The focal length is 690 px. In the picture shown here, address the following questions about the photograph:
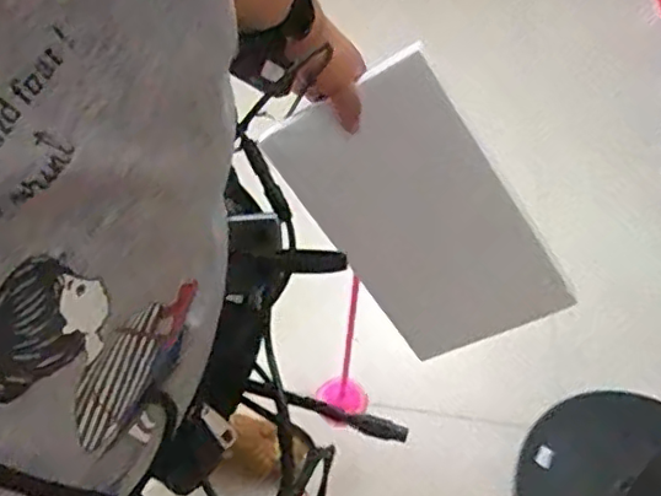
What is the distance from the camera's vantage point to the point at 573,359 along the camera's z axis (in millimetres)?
1427

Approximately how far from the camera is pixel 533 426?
54.23 inches

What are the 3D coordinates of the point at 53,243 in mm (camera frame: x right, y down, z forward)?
(-87, -2, 216)

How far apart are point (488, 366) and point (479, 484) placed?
0.236 m

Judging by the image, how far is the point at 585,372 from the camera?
1407 mm

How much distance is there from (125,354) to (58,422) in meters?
0.036

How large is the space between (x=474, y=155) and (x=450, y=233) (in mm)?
100

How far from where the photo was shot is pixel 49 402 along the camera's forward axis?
0.730ft

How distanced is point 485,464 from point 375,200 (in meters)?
0.788

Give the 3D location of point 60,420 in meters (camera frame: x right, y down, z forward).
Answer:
(-0.088, 0.055, 0.229)

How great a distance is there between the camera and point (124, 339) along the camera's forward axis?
25.1cm

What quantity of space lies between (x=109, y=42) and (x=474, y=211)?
0.546 m

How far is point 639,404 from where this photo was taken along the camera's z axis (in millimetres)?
1353

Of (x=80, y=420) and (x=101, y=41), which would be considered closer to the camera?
(x=101, y=41)

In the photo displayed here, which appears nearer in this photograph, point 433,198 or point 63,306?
point 63,306

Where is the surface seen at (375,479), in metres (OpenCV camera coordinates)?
(0.083, 0.429, 1.339)

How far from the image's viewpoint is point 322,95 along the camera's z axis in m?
0.666

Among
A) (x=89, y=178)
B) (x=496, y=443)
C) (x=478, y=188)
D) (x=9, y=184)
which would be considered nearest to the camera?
(x=9, y=184)

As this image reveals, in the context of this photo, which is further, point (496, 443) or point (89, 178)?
point (496, 443)

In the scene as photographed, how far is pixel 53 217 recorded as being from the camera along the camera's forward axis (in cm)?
21.4

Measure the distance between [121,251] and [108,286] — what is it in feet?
0.041

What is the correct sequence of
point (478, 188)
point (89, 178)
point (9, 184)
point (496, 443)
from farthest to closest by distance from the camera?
point (496, 443) → point (478, 188) → point (89, 178) → point (9, 184)

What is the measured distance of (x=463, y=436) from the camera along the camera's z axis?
1.373m
